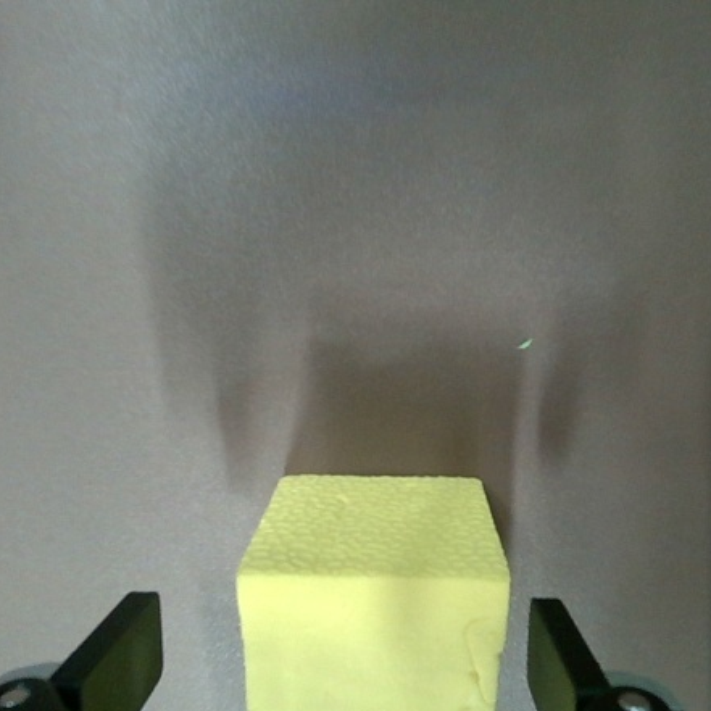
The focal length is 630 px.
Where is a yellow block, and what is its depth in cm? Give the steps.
Position in the image: (374, 579)
Edge pixels: (242, 624), (505, 624)
Size in the image = 505 - 242 = 263 px
Real size ≈ 5.7 cm
Distance = focal length × real size / size in the image = 630 × 5.7 / 263 = 13.7 cm
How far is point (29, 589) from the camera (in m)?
0.20
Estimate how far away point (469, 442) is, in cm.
18.6
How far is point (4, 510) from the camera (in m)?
0.19
